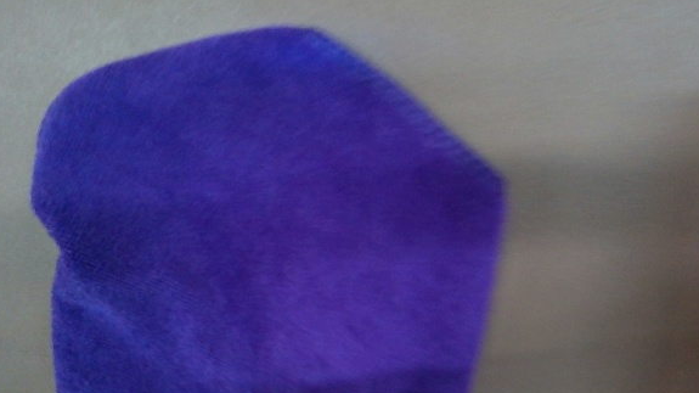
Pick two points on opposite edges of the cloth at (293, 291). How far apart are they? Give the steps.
Actual size ~ 15.6 cm
Edges: (54, 286), (488, 296)
Size in pixels = sqrt((488 - 54)**2 + (296 - 286)**2) = 434 px
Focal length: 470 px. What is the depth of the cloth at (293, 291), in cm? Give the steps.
Depth = focal length * actual size / size in pixels = 470 * 15.6 / 434 = 16.9 cm
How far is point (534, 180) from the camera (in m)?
0.17
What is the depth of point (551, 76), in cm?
15.8
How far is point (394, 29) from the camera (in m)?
0.15
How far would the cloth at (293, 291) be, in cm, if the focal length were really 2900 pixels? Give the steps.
Depth = focal length * actual size / size in pixels = 2900 * 15.6 / 434 = 104.2 cm
